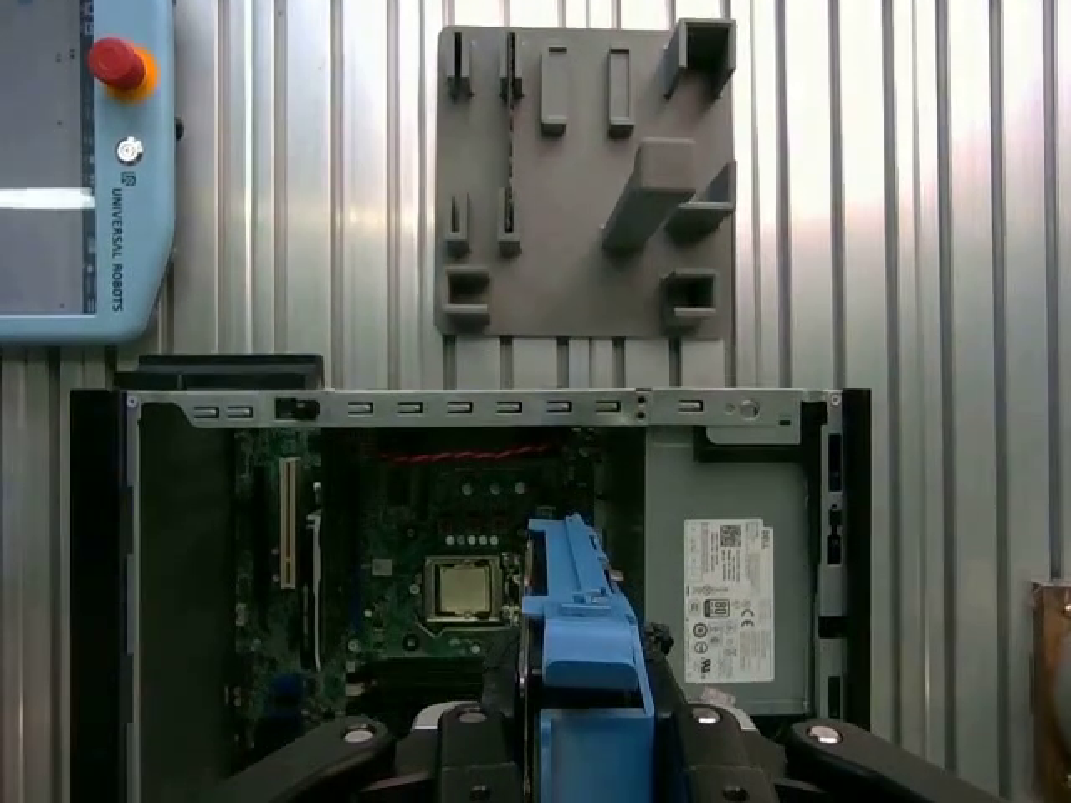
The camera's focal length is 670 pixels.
| more remote of the teach pendant seen at (84, 168) and the white sticker seen at (728, 593) | teach pendant |
| range to the motherboard seen at (461, 577) (m) | 0.445 |
| the white sticker seen at (728, 593) longest dimension (m) | 0.078 |
